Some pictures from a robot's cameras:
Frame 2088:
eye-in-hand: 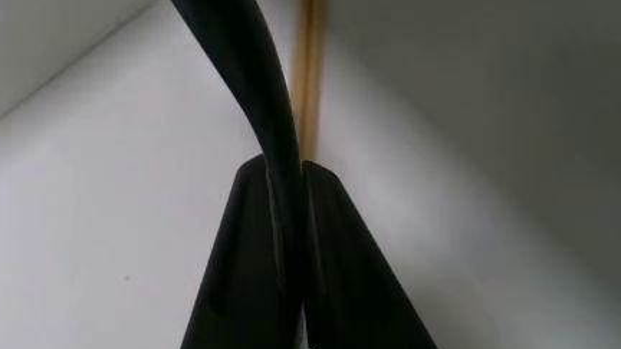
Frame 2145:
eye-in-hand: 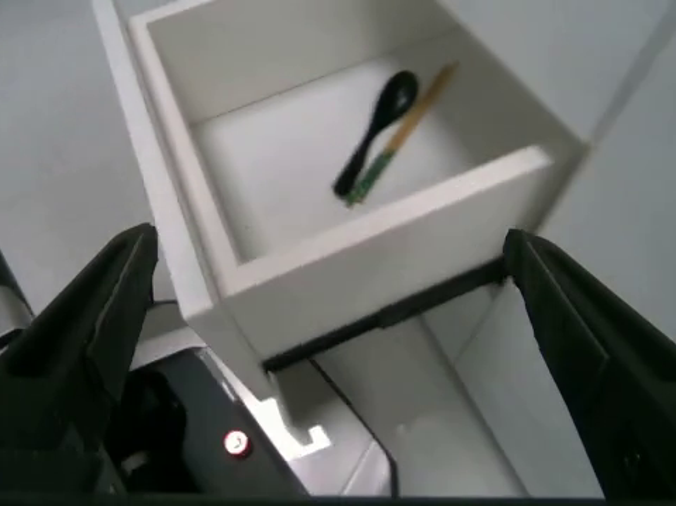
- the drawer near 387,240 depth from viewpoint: 31.3 centimetres
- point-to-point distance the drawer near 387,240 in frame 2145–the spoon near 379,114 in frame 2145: 24.5 centimetres
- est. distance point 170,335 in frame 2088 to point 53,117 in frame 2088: 12.1 centimetres
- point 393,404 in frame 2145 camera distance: 82.4 centimetres
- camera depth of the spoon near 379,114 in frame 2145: 51.0 centimetres
